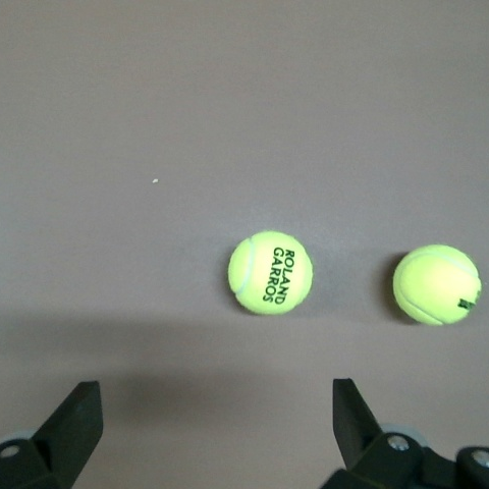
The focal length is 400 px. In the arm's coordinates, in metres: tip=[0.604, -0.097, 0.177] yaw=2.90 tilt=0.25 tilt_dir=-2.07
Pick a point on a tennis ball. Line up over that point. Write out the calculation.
Tennis ball: pixel (269, 269)
Going straight down, the gripper lands at: (216, 341)
Gap right in the image ≈ 0.041 m
Gap up in the image ≈ 0.059 m
Image right, in the arm's axes = (cos(yaw), sin(yaw)) = (cos(2.90), sin(2.90)) = (-0.971, 0.239)
Image up, in the arm's axes = (-sin(yaw), cos(yaw)) = (-0.239, -0.971)
Move = gap right * image right + gap up * image up = 0.041 * (-0.971, 0.239) + 0.059 * (-0.239, -0.971) = (-0.054, -0.047) m
Target = tip + move = (0.604, -0.097) + (-0.054, -0.047) = (0.550, -0.144) m
Distance to move = sqrt((-0.054)^2 + (-0.047)^2) = 0.072 m
Lined up already (within 0.02 m)? 0.072 >= 0.02, so no
